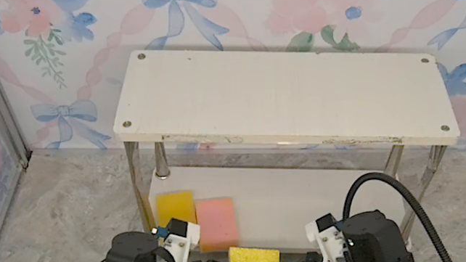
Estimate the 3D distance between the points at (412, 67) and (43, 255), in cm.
76.1
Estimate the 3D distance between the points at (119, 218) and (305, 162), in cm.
42.6
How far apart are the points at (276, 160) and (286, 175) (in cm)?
13.1
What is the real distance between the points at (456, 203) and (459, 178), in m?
0.08
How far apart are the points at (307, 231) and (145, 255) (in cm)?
26.2
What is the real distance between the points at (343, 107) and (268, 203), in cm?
29.9
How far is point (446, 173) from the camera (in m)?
1.20
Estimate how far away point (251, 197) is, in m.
1.06
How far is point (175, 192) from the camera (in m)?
1.08
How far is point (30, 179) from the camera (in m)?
1.19
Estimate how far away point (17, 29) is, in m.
1.02
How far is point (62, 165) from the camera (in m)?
1.22
